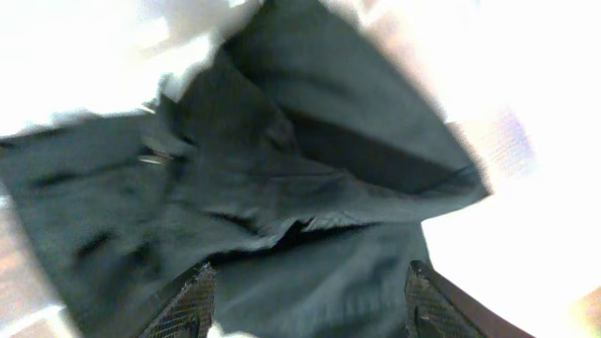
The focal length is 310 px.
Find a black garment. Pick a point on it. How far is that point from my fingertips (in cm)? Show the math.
Where the fingertips would meet: pixel (299, 277), depth ≈ 9.5 cm
Black garment: pixel (310, 158), depth ≈ 27.5 cm
Ahead = object depth − fingertip depth = 27.5 − 9.5 = 18.0 cm
Right of the fingertips ≈ 0.8 cm
Down from the fingertips ≈ -4.4 cm
Straight-line distance = √(ahead² + right² + down²) = √(18.0² + 0.8² + (-4.4)²) = 18.5 cm
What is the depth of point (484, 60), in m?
0.293
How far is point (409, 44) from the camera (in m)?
0.288
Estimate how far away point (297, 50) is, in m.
0.271
